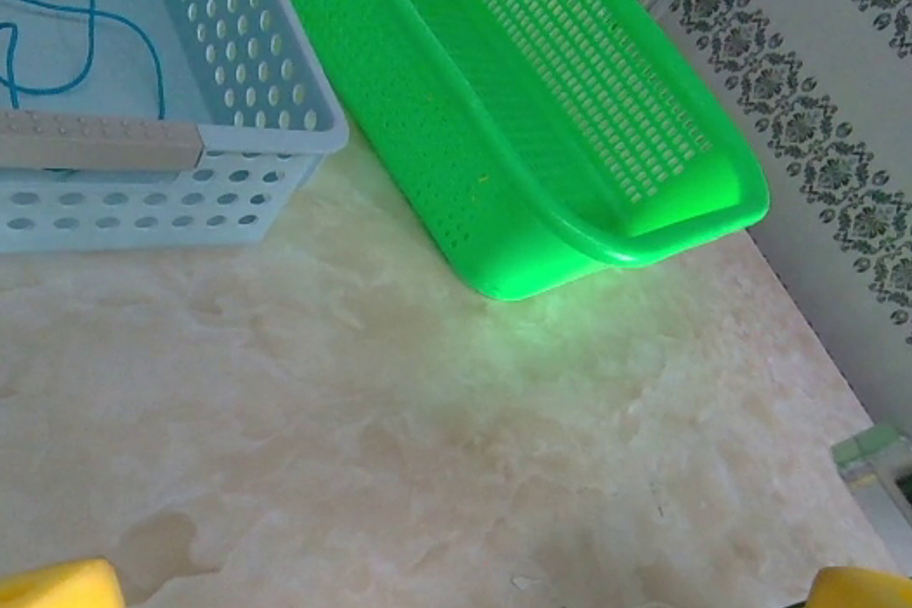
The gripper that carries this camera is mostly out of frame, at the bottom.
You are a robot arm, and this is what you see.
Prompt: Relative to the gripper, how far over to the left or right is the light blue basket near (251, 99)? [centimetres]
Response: Left by 10.0 centimeters.

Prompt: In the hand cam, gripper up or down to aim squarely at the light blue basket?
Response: Up.

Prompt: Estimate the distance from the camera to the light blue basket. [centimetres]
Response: Approximately 32.2 centimeters.

